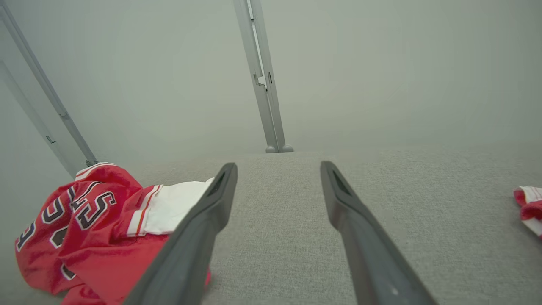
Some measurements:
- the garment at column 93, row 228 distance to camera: 26cm
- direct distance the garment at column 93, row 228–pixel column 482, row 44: 88cm
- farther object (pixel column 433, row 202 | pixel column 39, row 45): pixel column 39, row 45
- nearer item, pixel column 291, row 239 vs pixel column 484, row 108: pixel column 291, row 239
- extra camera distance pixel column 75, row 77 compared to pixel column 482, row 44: 39cm
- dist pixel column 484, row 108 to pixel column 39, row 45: 168cm
